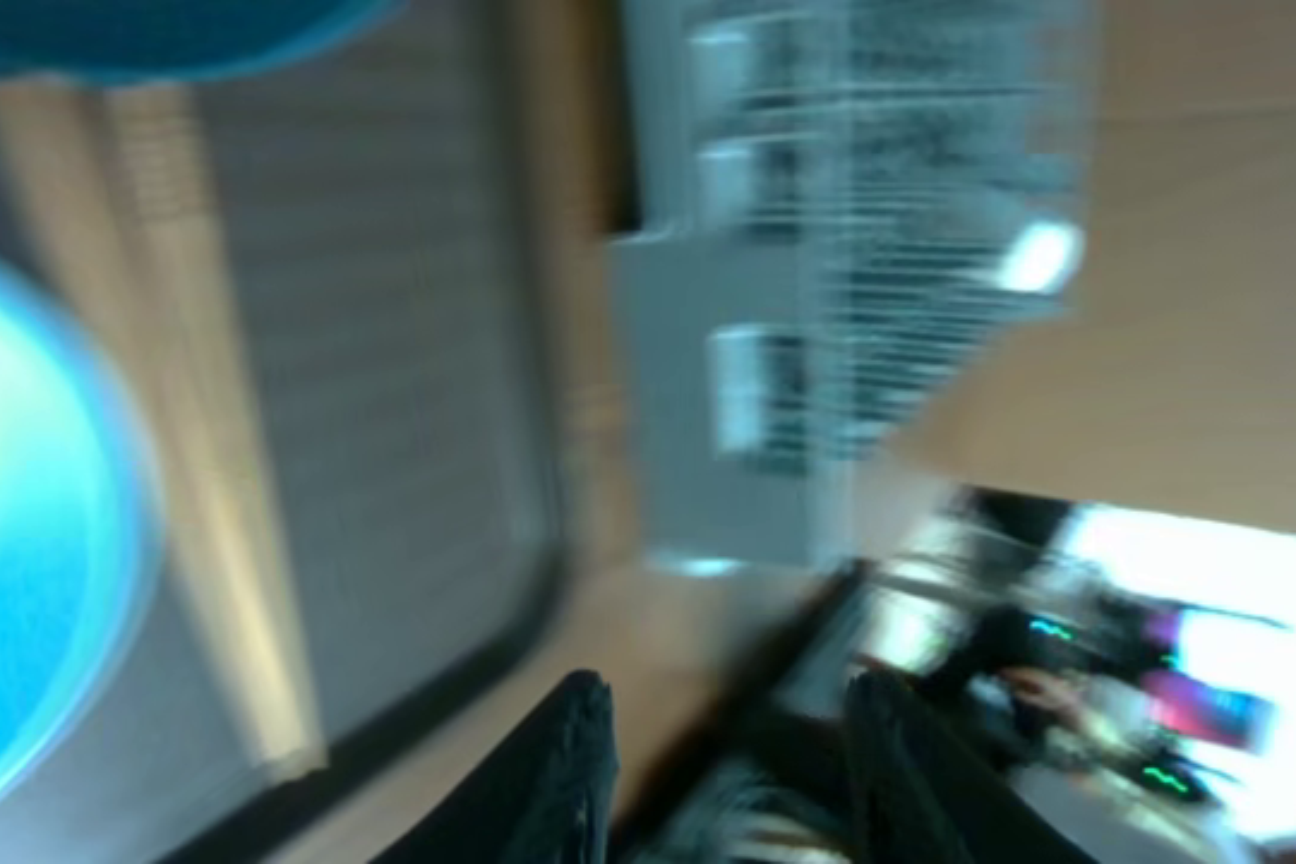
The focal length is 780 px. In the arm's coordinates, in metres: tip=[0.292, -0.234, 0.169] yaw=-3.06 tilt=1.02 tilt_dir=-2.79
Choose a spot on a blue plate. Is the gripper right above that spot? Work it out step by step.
Blue plate: pixel (54, 524)
Where the gripper would land: (99, 477)
Gap right in the picture: about -0.020 m
Gap up in the picture: about 0.001 m
Picture right, in the arm's axes = (cos(yaw), sin(yaw)) = (cos(-3.06), sin(-3.06)) = (-0.997, -0.082)
Picture up, in the arm's axes = (-sin(yaw), cos(yaw)) = (0.082, -0.997)
Move = gap right * picture right + gap up * picture up = -0.020 * (-0.997, -0.082) + 0.001 * (0.082, -0.997) = (0.020, 0.001) m
New position = tip + move = (0.292, -0.234) + (0.020, 0.001) = (0.312, -0.233) m
Distance to move = sqrt(0.020^2 + 0.001^2) = 0.02002 m
Lined up (within 0.02 m)? 0.02002 >= 0.02, so no
